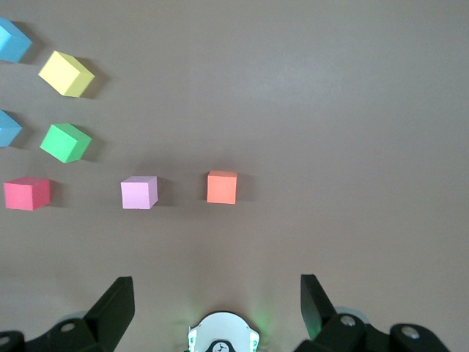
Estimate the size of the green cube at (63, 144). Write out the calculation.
Real size ≈ 7.7 cm
Edge pixels: (56, 157), (75, 127)
Apparent size = √((75 − 56)² + (157 − 127)²) = 36 px
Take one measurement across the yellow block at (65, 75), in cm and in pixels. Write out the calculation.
Real size ≈ 7.5 cm
Edge pixels: (55, 88), (77, 60)
Apparent size = √((77 − 55)² + (88 − 60)²) = 36 px
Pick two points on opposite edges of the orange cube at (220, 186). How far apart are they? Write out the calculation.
Real size ≈ 6.0 cm
Edge pixels: (208, 186), (235, 188)
Apparent size = √((235 − 208)² + (188 − 186)²) = 27 px
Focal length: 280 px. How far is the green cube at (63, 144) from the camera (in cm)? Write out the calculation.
Distance from the camera = focal length × real size / apparent size = 280 × 7.7 / 36 = 59.9 cm
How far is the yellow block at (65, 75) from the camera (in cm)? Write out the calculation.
Distance from the camera = focal length × real size / apparent size = 280 × 7.5 / 36 = 58.3 cm
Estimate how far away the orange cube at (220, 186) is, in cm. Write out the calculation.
Distance from the camera = focal length × real size / apparent size = 280 × 6.0 / 27 = 62.2 cm
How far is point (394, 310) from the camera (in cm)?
73.3
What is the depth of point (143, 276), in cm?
73.1
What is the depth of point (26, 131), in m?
0.65
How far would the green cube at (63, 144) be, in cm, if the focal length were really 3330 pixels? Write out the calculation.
Distance from the camera = focal length × real size / apparent size = 3330 × 7.7 / 36 = 712.2 cm
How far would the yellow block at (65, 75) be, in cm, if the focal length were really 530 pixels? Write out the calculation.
Distance from the camera = focal length × real size / apparent size = 530 × 7.5 / 36 = 110.4 cm
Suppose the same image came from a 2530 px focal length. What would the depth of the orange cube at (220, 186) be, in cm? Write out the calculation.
Distance from the camera = focal length × real size / apparent size = 2530 × 6.0 / 27 = 562.2 cm
